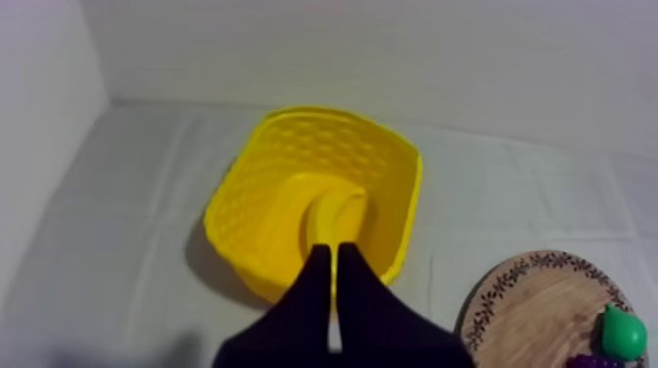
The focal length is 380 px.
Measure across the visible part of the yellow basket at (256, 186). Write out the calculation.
Actual size ≈ 19.4 cm
Edges: (219, 187), (411, 230)
Size in the image = √((411 − 219)² + (230 − 187)²) = 197 px
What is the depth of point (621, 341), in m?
0.345
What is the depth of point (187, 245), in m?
0.448
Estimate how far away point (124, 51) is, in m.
0.532
